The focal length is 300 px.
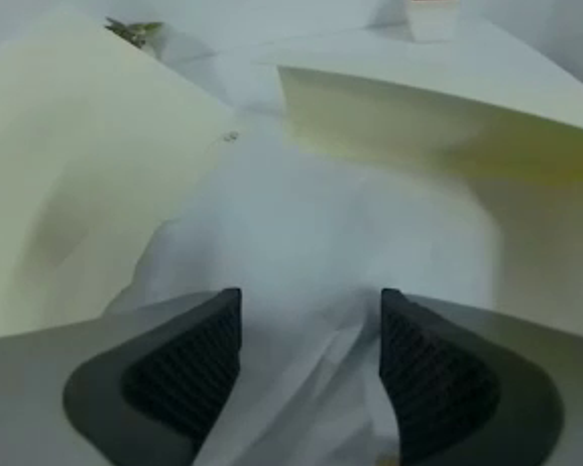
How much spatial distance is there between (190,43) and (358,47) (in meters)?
0.196

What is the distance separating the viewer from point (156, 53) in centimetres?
28.1

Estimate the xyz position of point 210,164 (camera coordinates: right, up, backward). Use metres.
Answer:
(-0.051, 0.041, -0.186)

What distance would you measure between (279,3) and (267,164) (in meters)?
0.217

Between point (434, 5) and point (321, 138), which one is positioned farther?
point (434, 5)

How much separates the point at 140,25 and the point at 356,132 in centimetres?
27.0

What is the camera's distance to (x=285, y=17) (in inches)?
10.69

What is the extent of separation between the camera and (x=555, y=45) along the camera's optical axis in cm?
27.0

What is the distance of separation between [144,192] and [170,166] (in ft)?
0.080

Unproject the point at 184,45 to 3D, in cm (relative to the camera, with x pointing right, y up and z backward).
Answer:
(-13.1, 21.0, -29.9)

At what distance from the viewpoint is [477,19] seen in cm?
25.2

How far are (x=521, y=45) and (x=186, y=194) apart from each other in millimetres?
324

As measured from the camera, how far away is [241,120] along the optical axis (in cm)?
20.6

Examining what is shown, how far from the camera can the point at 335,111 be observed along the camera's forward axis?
0.154 metres

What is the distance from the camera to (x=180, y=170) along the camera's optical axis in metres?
0.190

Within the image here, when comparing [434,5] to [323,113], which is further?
[434,5]

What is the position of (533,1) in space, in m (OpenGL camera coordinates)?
(0.298, 0.260, -0.228)

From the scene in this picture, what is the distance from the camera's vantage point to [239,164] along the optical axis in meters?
0.179

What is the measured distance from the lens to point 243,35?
29.0 centimetres

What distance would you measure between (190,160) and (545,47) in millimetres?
459
